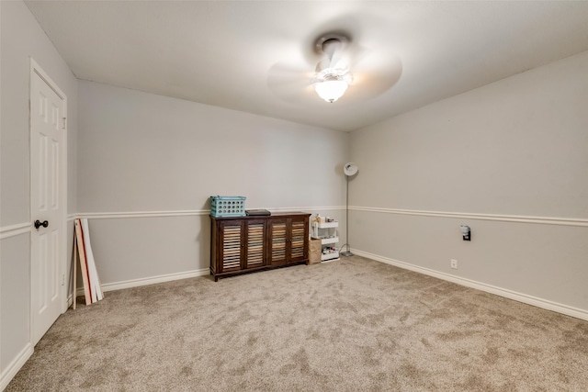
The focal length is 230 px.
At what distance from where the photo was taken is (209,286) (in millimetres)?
2912

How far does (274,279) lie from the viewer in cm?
317

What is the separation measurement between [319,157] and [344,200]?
1034 mm

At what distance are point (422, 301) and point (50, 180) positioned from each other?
147 inches

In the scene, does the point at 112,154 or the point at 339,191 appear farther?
the point at 339,191

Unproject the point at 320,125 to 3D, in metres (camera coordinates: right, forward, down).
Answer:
(0.49, 4.37, -1.32)

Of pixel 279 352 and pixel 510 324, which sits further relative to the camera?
pixel 510 324

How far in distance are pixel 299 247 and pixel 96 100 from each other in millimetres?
3255

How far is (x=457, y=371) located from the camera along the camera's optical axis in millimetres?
1529

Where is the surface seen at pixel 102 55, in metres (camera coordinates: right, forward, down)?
(-1.83, 2.24, -1.34)

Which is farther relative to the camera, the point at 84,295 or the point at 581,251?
the point at 84,295

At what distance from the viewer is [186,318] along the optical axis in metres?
2.16

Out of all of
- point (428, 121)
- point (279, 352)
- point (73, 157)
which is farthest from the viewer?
point (428, 121)

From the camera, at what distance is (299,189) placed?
425cm

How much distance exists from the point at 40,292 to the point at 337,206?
4.08m

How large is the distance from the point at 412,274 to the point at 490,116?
2.26 m

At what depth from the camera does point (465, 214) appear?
2.99m

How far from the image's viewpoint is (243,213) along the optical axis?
331 centimetres

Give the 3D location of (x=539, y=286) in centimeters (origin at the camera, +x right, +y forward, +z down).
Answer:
(252, 240, 93)

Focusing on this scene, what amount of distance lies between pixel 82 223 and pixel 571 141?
16.7 ft

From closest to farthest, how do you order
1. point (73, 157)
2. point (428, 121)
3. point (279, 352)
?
point (279, 352) < point (73, 157) < point (428, 121)

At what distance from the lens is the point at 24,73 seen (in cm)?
160

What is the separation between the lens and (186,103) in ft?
10.6
